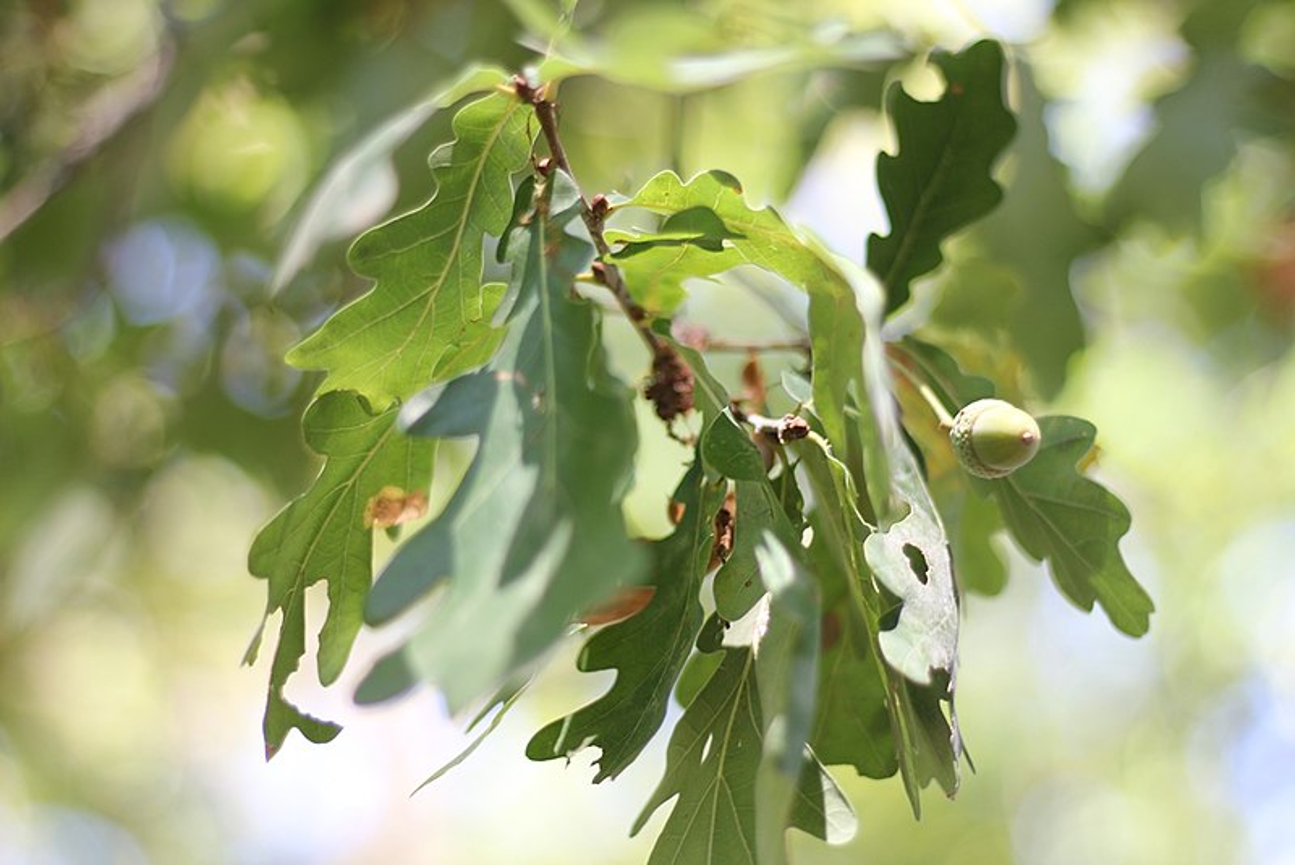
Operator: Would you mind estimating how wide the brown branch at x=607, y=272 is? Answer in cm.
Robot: 0.5 cm
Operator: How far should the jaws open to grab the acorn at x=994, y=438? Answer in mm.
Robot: 15 mm
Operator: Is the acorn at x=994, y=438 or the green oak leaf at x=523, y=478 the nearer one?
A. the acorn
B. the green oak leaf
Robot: B
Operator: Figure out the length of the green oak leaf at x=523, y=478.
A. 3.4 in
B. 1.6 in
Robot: A
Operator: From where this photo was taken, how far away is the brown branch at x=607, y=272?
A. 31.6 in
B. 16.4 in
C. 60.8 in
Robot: B
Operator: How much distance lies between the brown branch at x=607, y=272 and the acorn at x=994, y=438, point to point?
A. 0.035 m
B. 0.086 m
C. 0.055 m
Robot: B
